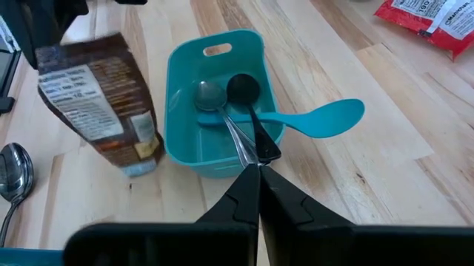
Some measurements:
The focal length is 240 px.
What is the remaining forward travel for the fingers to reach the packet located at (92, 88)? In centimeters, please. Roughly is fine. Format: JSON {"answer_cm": 8}
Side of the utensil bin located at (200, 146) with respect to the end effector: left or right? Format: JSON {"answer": "left"}
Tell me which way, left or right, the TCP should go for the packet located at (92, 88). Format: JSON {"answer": "left"}
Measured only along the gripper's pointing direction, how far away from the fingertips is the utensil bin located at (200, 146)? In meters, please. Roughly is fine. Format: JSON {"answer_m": 0.15}
